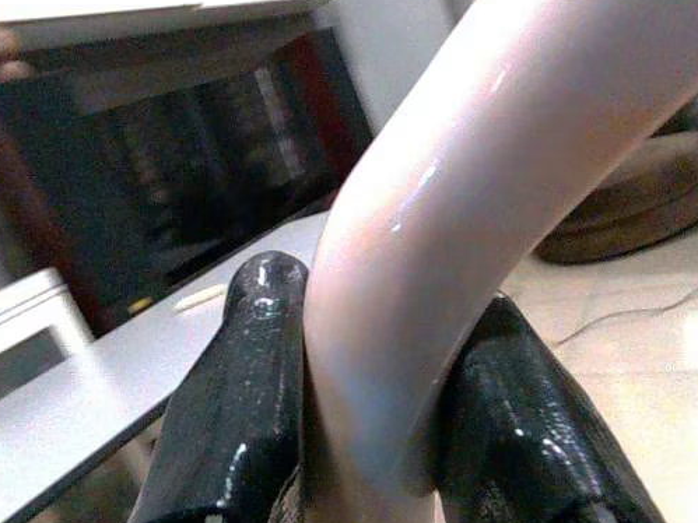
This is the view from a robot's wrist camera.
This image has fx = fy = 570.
In this image, the depth of pixel (486, 378) is roughly 6.4 cm.
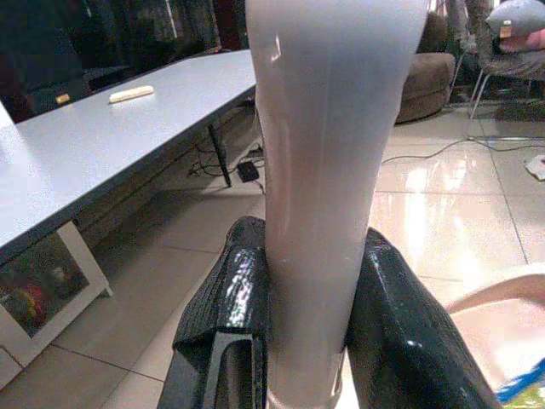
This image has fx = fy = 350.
In this image, the depth of pixel (61, 264) is roughly 105.2 cm.
